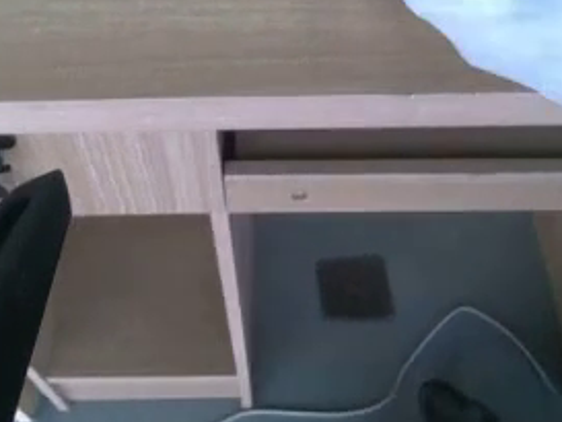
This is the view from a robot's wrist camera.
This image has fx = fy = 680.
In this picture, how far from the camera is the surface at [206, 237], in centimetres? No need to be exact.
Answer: Approximately 104 cm.
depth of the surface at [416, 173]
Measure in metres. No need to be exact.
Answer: The camera is 0.51 m from the surface at [416, 173].
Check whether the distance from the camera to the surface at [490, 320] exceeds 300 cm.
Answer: No.
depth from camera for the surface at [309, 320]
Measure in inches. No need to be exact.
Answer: That's 43 in.
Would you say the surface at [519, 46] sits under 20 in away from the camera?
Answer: Yes.
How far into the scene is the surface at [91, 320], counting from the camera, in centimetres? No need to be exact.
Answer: 97 cm.
